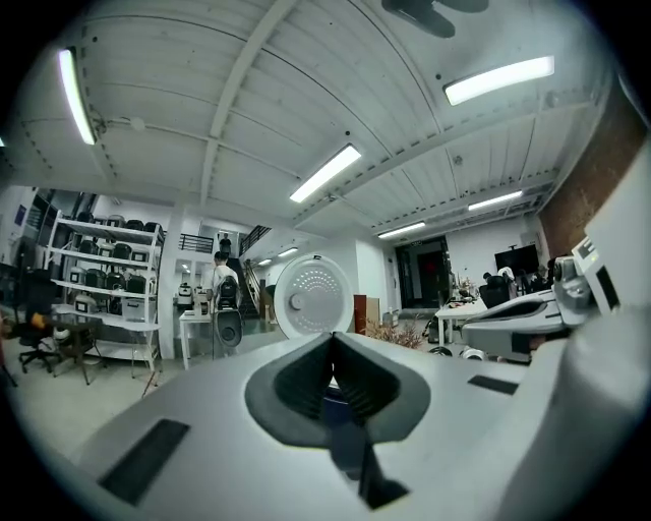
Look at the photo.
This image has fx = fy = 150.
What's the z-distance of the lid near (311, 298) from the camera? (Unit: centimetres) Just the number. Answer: 41.7
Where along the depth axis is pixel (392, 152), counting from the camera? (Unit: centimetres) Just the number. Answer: 175.6
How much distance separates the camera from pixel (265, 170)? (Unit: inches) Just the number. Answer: 78.1
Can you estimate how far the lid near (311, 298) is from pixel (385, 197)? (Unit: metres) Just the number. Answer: 3.009
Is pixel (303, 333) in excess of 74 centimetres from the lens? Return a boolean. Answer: false
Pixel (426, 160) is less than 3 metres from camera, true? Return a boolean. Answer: true
